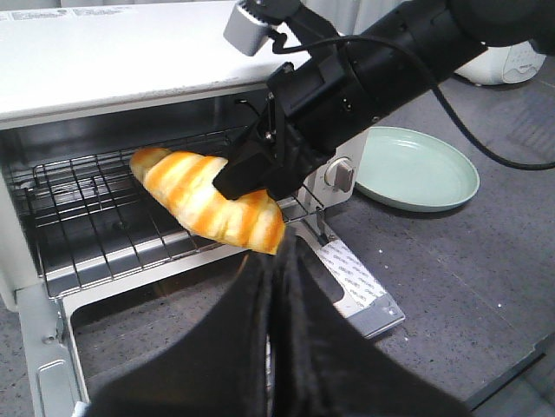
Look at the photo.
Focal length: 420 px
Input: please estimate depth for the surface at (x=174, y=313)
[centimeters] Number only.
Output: 39.4
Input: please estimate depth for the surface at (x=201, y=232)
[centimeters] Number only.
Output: 34.2
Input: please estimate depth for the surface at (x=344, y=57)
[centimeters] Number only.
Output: 26.9
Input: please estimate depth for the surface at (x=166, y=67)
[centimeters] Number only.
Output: 33.4
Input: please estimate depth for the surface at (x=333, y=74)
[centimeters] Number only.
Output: 26.8
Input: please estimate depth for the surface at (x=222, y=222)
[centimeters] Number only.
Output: 33.8
